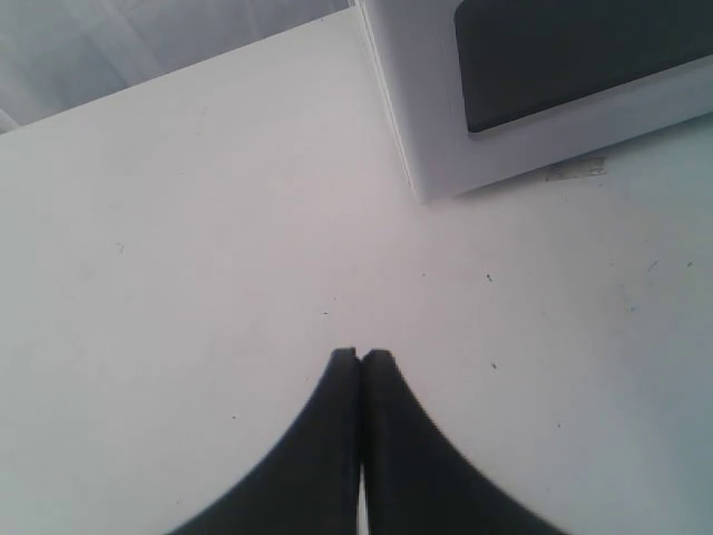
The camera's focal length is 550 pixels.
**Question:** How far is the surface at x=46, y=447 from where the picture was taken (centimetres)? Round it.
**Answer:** Approx. 47 centimetres.

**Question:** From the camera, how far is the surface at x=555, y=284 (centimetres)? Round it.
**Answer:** Approx. 44 centimetres.

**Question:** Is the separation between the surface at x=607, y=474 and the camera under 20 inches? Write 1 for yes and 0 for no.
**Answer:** 1

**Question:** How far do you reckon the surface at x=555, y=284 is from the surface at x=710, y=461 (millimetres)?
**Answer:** Approx. 153 millimetres.

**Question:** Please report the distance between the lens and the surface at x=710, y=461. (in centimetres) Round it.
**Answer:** Approx. 34 centimetres.

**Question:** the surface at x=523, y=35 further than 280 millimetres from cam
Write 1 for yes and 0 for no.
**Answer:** 1

